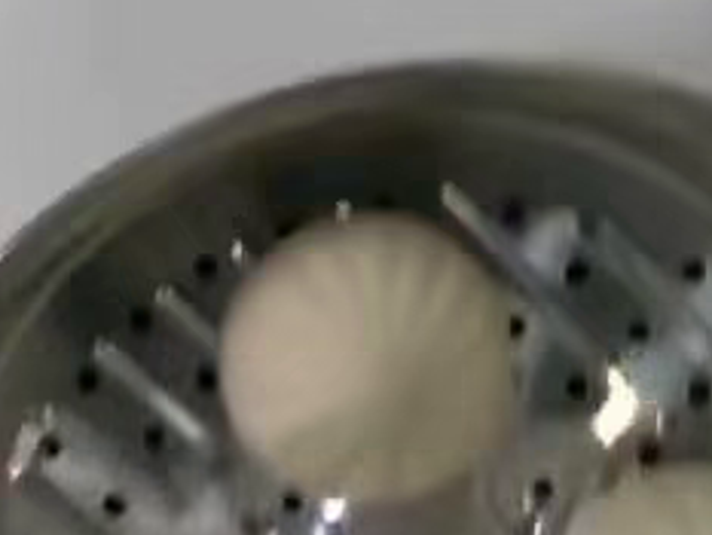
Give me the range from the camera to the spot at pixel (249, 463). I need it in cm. ~28.2 cm
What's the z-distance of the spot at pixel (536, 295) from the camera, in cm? ~28.6 cm
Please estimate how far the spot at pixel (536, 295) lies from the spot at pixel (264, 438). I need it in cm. ~9.1 cm
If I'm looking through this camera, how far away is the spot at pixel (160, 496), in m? ~0.281 m
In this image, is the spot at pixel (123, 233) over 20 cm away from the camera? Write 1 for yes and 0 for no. 1
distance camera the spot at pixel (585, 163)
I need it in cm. ~28.2 cm
